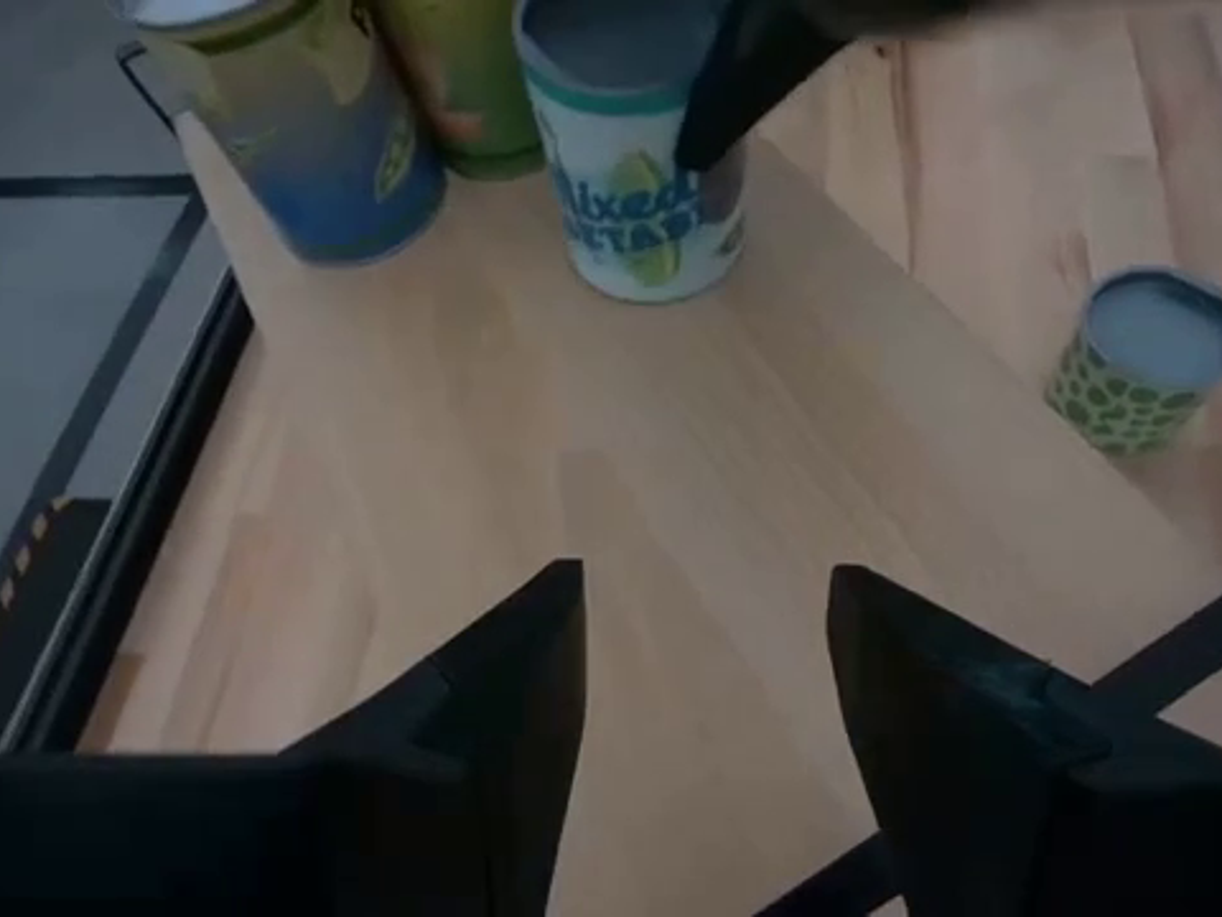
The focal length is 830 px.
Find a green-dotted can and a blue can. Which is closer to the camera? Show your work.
Green-dotted can: pixel (1157, 347), depth ≈ 34.8 cm
Blue can: pixel (278, 62), depth ≈ 23.6 cm
Depths: 23.6 < 34.8
Answer: blue can
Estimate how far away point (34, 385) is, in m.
1.648
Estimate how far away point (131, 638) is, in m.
0.407
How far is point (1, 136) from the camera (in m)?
2.082
